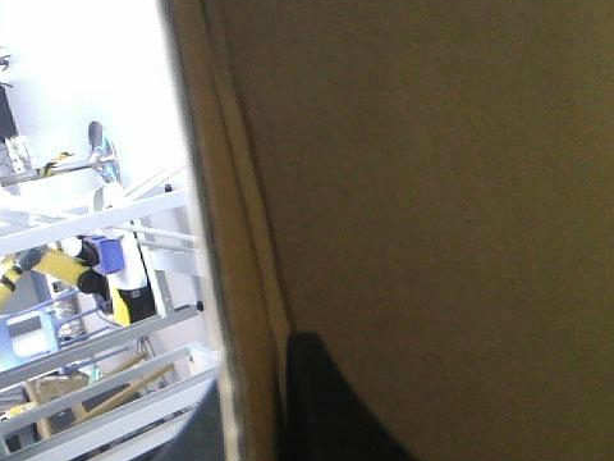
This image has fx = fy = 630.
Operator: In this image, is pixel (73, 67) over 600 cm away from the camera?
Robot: no
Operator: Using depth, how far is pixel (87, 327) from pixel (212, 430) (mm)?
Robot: 4219
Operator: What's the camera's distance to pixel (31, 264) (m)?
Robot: 3.658
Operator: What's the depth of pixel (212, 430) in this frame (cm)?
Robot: 8.5
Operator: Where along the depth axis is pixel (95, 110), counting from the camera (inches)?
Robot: 130.0
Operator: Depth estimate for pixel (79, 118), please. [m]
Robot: 3.565
